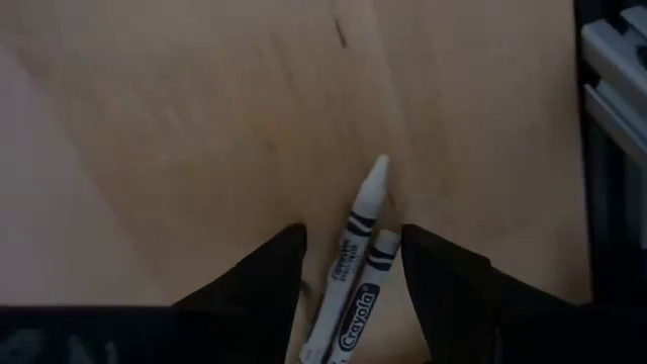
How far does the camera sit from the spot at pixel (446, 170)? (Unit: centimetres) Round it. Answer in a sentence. The distance from the camera to the spot at pixel (446, 170) is 11 cm.
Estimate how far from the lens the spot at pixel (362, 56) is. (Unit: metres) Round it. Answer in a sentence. From the viewpoint of this photo, the spot at pixel (362, 56) is 0.10 m away.
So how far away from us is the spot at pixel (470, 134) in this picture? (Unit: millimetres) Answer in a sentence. The camera is separated from the spot at pixel (470, 134) by 105 mm.
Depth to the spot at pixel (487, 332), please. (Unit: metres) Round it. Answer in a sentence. The camera is separated from the spot at pixel (487, 332) by 0.06 m.
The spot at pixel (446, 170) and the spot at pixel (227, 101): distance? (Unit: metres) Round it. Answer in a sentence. Going straight from the spot at pixel (446, 170) to the spot at pixel (227, 101) covers 0.07 m.
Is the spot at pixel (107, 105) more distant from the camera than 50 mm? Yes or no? yes
